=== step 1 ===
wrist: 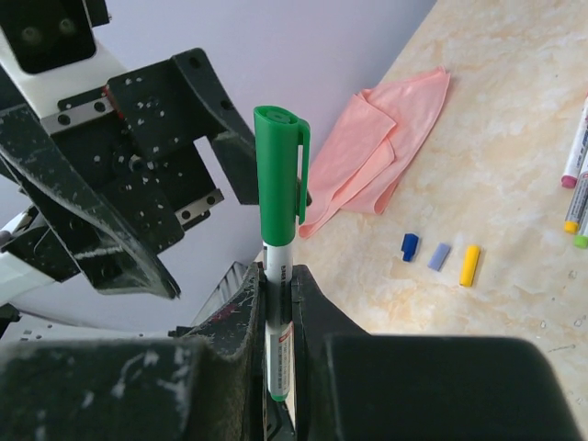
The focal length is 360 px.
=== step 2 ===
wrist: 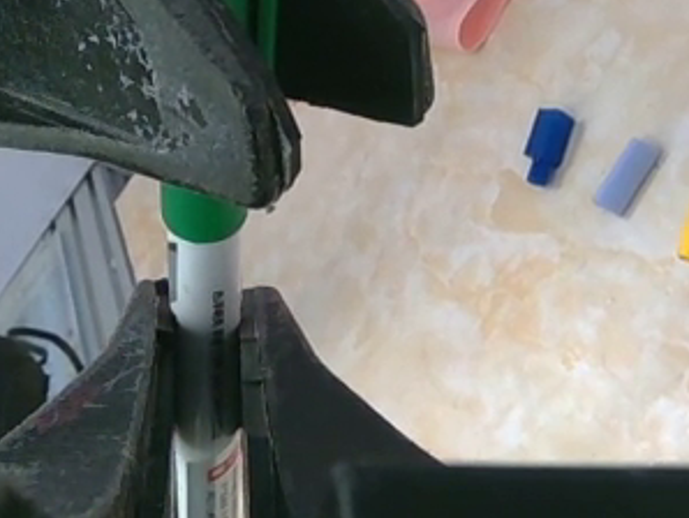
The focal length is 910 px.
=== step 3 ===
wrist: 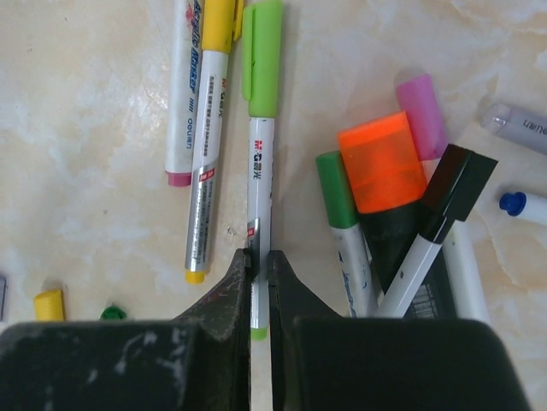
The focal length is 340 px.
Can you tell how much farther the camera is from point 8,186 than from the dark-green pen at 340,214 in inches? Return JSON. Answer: {"estimate_in": 1.3}
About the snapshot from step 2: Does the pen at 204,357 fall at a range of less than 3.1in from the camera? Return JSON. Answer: {"estimate": false}
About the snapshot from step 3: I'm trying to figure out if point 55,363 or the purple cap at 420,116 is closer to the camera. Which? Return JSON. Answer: {"estimate": "point 55,363"}
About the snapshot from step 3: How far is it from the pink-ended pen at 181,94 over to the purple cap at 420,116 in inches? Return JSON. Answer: {"estimate_in": 3.6}
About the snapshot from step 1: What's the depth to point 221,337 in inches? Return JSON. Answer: {"estimate_in": 3.1}
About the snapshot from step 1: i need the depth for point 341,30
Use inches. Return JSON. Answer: {"estimate_in": 26.7}
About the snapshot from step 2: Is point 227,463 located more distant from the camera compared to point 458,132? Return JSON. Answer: {"estimate": false}
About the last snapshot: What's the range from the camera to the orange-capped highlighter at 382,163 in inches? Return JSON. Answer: {"estimate_in": 4.8}
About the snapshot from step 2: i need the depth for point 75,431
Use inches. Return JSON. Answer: {"estimate_in": 3.4}
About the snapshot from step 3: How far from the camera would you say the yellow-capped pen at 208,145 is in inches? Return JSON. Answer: {"estimate_in": 5.3}
